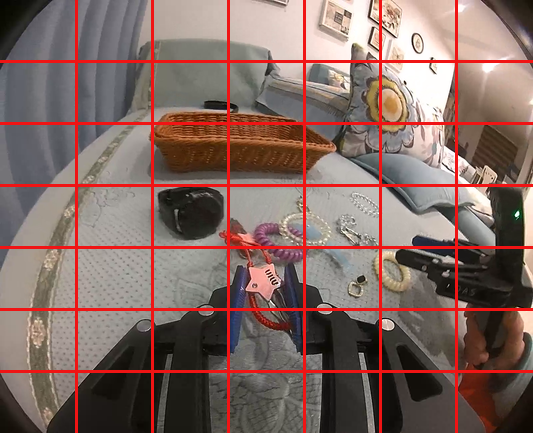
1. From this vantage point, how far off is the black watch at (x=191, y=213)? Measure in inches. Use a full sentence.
The camera is separated from the black watch at (x=191, y=213) by 6.8 inches.
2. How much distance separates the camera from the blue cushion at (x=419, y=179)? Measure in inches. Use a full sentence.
The depth at the blue cushion at (x=419, y=179) is 16.6 inches.
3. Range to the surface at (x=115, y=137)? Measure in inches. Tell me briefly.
The depth at the surface at (x=115, y=137) is 15.8 inches.
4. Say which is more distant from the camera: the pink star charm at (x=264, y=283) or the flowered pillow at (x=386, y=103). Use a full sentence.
When the pink star charm at (x=264, y=283) and the flowered pillow at (x=386, y=103) are compared by camera distance, the farther is the flowered pillow.
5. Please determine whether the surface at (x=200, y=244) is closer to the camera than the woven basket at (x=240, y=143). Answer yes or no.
yes
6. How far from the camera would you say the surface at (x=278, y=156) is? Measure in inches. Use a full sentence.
The image puts the surface at (x=278, y=156) at a depth of 11.8 inches.
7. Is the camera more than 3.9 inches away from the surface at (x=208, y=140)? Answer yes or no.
yes
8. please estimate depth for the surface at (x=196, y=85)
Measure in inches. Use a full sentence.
Measured from the camera, the surface at (x=196, y=85) is 36.0 inches away.
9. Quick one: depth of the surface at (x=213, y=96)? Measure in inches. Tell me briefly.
The depth at the surface at (x=213, y=96) is 38.5 inches.
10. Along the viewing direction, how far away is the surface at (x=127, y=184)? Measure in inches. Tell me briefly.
The depth of the surface at (x=127, y=184) is 9.4 inches.
